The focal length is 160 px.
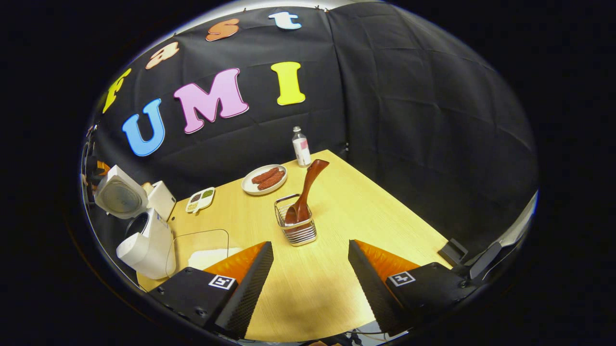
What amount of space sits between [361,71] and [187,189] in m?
1.281

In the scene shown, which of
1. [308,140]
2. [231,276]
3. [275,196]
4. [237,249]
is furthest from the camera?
[308,140]

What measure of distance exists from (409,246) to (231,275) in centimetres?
35.8

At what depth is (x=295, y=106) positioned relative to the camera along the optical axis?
0.788m

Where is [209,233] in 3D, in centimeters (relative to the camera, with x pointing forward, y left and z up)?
(41.5, 34.3, -22.3)

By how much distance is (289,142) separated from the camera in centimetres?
86.8

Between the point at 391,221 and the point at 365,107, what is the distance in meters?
0.748

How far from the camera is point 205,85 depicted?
1.673 ft

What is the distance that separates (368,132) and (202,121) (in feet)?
3.081

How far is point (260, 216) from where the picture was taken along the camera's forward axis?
46.3cm

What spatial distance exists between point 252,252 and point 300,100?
87.1cm

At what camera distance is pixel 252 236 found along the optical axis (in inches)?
15.40

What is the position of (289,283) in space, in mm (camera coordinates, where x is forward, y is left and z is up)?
(252, 42, -258)

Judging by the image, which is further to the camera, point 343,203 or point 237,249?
point 343,203

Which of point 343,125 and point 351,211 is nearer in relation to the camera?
point 351,211

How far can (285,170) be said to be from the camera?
2.179ft

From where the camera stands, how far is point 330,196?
1.599 ft

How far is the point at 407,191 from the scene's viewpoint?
2.503ft

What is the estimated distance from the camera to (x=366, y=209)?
0.405 m

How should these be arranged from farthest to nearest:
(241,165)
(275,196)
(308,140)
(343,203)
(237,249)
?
(308,140)
(241,165)
(275,196)
(343,203)
(237,249)

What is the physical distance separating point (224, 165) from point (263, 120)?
349 mm

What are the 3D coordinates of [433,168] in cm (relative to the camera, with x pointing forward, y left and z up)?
(57.3, -60.8, 4.3)

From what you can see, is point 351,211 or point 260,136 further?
point 260,136
